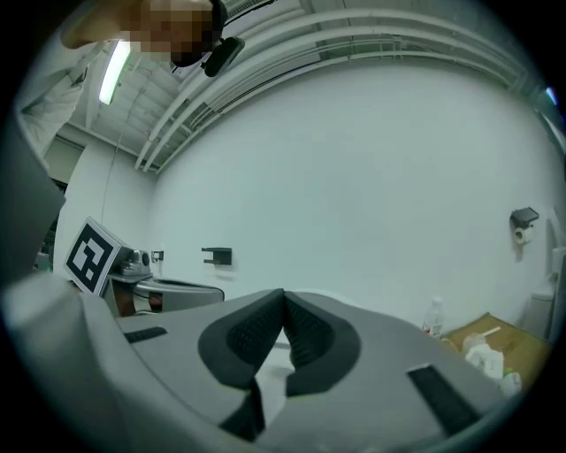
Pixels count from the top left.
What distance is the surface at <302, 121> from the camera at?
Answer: 703 mm
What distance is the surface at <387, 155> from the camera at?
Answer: 468 mm
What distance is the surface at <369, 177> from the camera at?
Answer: 490 mm
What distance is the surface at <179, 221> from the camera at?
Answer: 1066 mm
